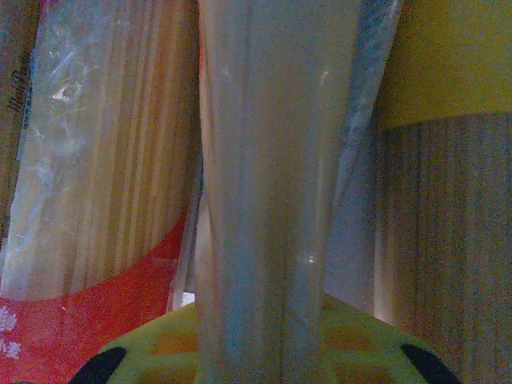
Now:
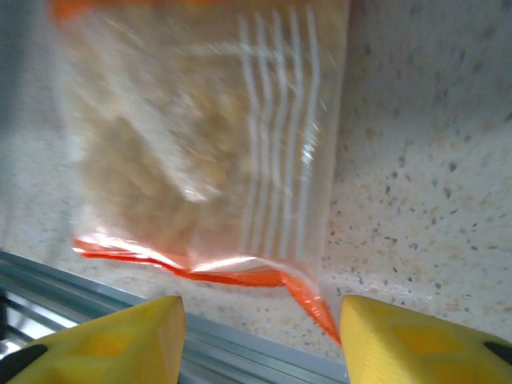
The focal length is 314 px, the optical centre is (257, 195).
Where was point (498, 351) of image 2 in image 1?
on the gripper
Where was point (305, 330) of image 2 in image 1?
out of view
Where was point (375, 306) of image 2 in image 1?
on the gripper
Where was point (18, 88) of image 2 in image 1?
out of view
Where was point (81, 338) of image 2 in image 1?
on the gripper
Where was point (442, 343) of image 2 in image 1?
on the gripper
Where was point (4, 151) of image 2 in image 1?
out of view
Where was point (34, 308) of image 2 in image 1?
out of view
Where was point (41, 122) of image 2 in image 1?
out of view
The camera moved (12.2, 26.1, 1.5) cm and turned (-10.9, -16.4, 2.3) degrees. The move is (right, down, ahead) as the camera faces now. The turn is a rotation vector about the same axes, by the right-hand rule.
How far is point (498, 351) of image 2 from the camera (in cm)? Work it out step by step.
Same point in image 1: it moves with the camera, so can't triangulate
Estimated depth: about 5.9 cm
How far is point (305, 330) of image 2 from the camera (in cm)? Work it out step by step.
Same point in image 1: out of view, so can't triangulate
Estimated depth: about 15.7 cm
